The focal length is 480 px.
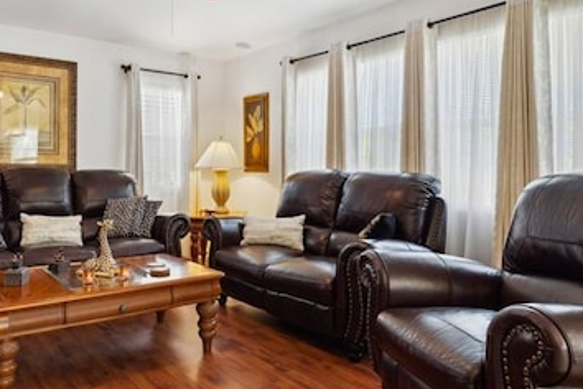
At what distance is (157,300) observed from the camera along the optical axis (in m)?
2.48

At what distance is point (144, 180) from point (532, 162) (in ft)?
11.8

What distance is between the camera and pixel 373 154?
436 centimetres

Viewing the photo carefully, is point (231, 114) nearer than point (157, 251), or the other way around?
point (157, 251)

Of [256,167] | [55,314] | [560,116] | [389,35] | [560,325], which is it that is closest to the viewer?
[560,325]

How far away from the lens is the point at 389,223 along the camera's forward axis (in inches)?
133

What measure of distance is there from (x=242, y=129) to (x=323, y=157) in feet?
4.33

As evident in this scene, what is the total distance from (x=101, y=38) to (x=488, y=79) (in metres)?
3.61

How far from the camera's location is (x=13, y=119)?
4.21m

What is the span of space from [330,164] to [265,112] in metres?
1.22

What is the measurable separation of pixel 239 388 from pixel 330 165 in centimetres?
262

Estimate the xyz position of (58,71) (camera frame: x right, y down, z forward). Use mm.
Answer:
(-2360, -1246, 4506)

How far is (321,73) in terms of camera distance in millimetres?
4801

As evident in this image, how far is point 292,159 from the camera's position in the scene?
505 cm

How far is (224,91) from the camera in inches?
234

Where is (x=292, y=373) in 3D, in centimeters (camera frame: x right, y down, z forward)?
(-1, 96, 257)

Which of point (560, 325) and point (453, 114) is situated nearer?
point (560, 325)

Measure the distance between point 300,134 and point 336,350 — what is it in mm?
2579

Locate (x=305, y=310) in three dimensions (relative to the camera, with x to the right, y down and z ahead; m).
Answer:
(0.07, 0.71, 2.95)

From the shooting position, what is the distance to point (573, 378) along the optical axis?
1482 mm

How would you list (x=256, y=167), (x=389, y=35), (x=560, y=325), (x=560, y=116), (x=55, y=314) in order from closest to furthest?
(x=560, y=325) < (x=55, y=314) < (x=560, y=116) < (x=389, y=35) < (x=256, y=167)

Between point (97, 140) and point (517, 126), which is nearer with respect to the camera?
point (517, 126)

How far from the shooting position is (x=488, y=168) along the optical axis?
3.71 m
